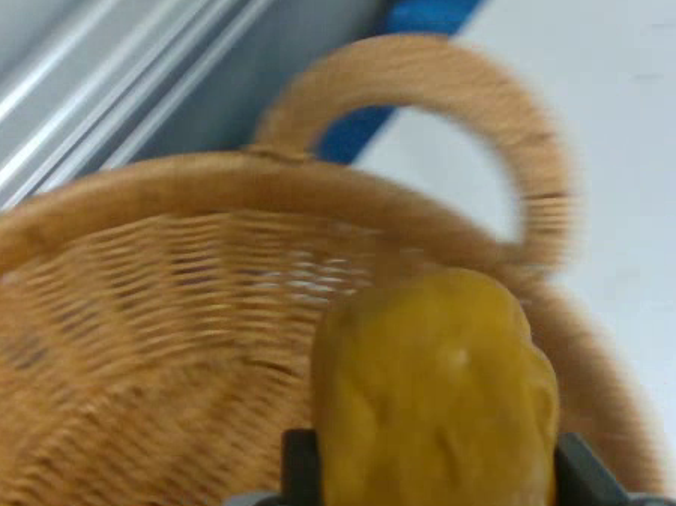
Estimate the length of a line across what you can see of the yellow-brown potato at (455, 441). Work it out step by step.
True size ≈ 4.1 cm
Endpoints: (319, 448), (556, 437)
Size in the image = sqrt((556 - 319)^2 + (448 - 437)^2) = 237 px
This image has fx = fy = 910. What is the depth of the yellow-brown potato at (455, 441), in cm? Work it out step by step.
Depth = focal length * true size / size in the image = 910 * 4.1 / 237 = 15.7 cm
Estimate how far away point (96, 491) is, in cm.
33.1
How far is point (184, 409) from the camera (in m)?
0.344
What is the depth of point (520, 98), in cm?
26.5
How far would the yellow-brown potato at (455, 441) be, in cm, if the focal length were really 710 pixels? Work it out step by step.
Depth = focal length * true size / size in the image = 710 * 4.1 / 237 = 12.3 cm
